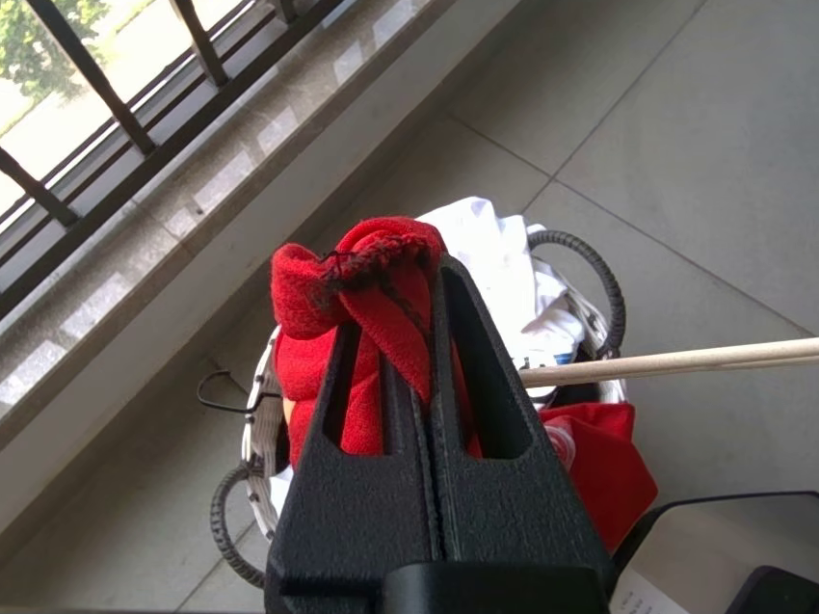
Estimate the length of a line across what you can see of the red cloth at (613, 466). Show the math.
True span ≈ 10.9 cm
Opposite edges: (581, 404), (639, 516)
Apparent span = √((639 - 581)² + (516 - 404)²) = 126 px
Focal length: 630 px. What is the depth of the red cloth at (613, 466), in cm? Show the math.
Depth = focal length · true span / apparent span = 630 · 10.9 / 126 = 54.5 cm
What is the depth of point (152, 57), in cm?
73.5
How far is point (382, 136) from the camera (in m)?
1.042
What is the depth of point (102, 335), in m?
0.774
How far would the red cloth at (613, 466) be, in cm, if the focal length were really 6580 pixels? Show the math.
Depth = focal length · true span / apparent span = 6580 · 10.9 / 126 = 569.2 cm
